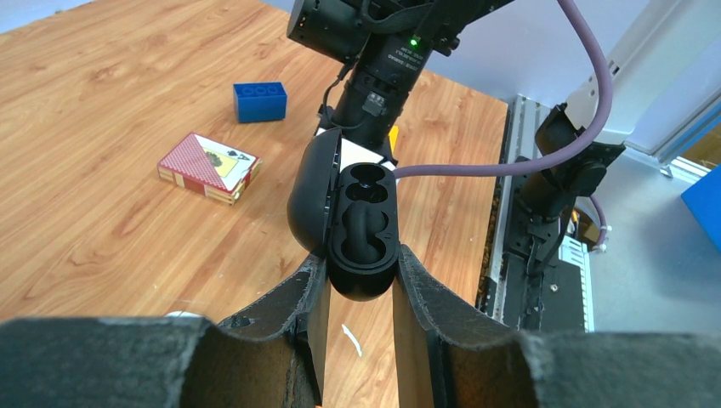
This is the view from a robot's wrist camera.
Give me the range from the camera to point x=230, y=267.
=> Looks like 36.3 centimeters.
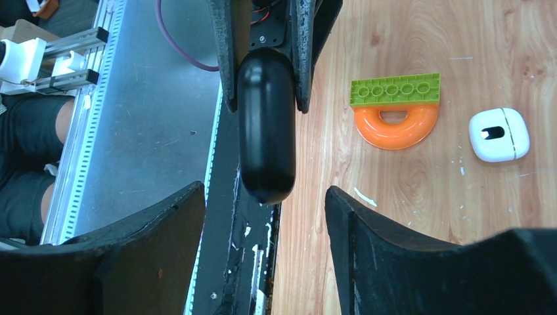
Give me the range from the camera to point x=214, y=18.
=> Looks like 11.1 centimeters.
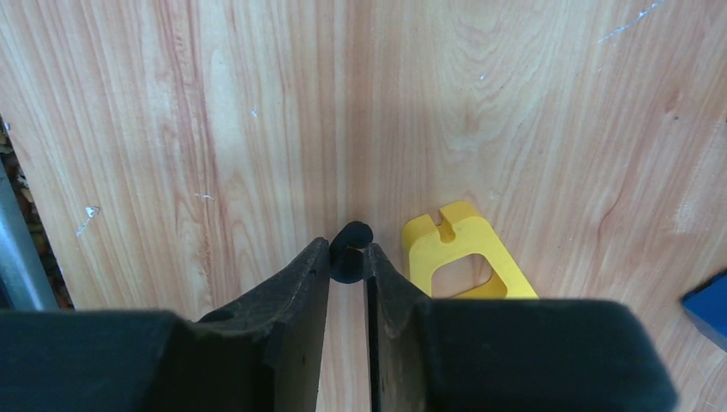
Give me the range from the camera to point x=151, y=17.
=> Looks like 12.0 centimeters.
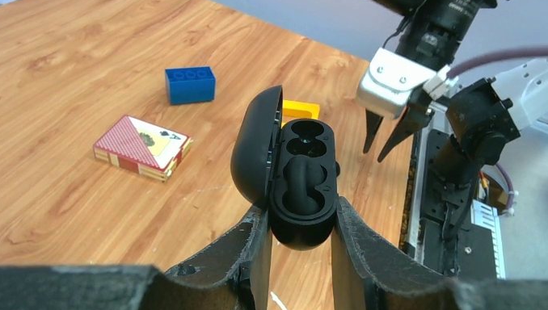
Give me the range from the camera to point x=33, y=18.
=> Looks like 60.4 centimeters.
